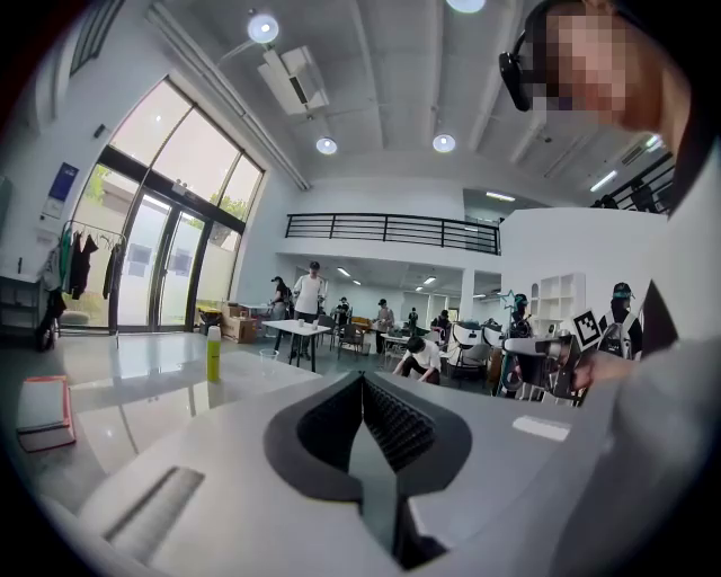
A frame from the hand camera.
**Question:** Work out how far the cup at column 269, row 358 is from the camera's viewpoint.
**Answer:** 0.82 m.

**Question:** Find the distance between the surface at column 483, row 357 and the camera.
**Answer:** 2.38 m.

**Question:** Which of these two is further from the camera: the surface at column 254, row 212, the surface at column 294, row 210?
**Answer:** The surface at column 294, row 210.

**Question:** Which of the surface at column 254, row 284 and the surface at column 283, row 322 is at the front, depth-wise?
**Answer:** The surface at column 283, row 322.

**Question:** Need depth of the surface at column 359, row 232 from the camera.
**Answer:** 4.46 m.

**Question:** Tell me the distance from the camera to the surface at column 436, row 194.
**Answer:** 4.27 m.

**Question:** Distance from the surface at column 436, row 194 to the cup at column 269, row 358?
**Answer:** 5.34 m.

